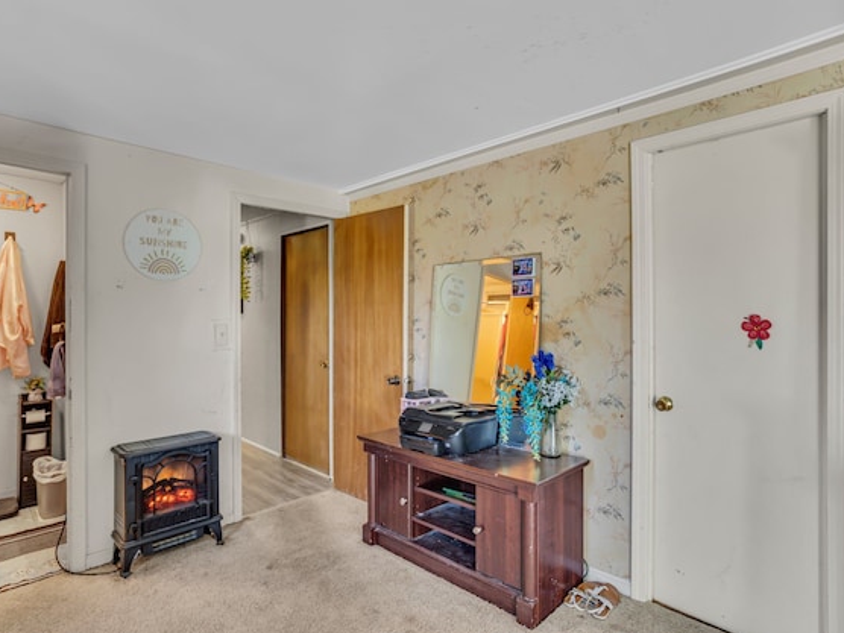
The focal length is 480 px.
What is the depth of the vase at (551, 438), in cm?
236.5
